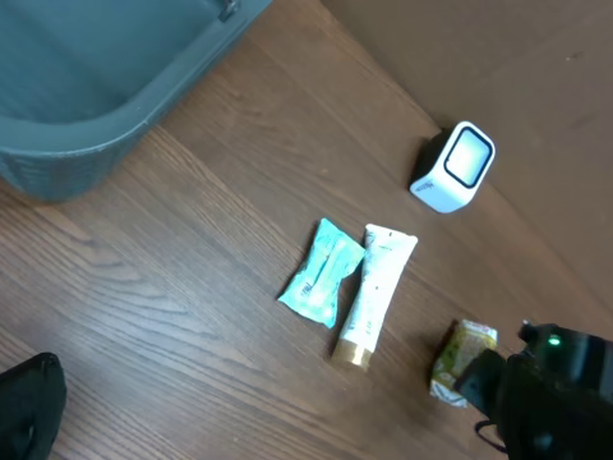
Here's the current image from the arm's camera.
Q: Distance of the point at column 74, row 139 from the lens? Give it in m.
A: 0.265 metres
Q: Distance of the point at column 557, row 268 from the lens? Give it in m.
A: 0.857 metres
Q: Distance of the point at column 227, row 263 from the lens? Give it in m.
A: 0.509 metres
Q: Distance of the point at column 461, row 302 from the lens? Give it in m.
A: 0.701 metres
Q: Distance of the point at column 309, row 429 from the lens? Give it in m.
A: 0.519 metres
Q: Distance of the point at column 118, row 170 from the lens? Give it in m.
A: 0.464 metres
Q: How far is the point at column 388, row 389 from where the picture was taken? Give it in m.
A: 0.592 metres
